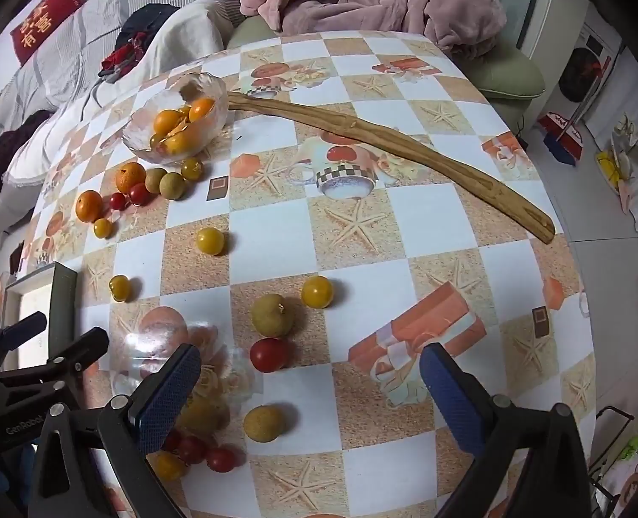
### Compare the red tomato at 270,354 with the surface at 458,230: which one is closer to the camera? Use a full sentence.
When the red tomato at 270,354 and the surface at 458,230 are compared by distance to the camera, the closer is the red tomato at 270,354.

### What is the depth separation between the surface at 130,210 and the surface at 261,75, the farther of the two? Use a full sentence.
Seen from the camera, the surface at 261,75 lies further off than the surface at 130,210 by about 2.6 inches.

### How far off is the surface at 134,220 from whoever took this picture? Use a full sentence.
The surface at 134,220 appears at a camera distance of 8.5 inches.

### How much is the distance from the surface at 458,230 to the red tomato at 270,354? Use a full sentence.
The Euclidean distance from the surface at 458,230 to the red tomato at 270,354 measures 6.7 inches.

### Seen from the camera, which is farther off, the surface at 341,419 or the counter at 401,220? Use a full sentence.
Of the surface at 341,419 and the counter at 401,220, the one with the larger depth is the counter at 401,220.

